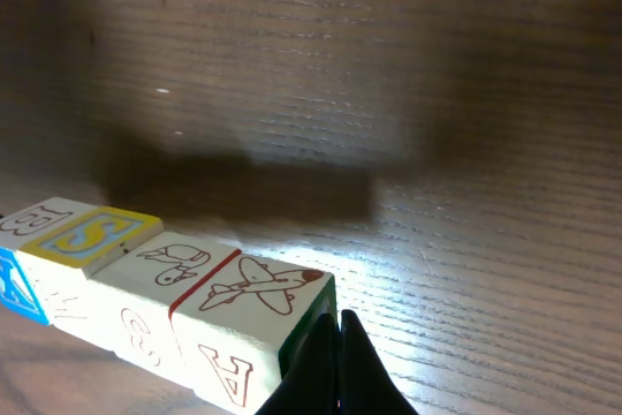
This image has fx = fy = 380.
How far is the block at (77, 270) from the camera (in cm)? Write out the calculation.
Physical size ≈ 4.0 cm
Opposite edges: (53, 323), (106, 207)
Size in the image = √((106 − 53)² + (323 − 207)²) = 128 px
Depth = focal length × physical size / size in the image = 380 × 4.0 / 128 = 11.9 cm
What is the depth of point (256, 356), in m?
0.083
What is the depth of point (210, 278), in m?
0.100
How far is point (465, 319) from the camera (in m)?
0.141
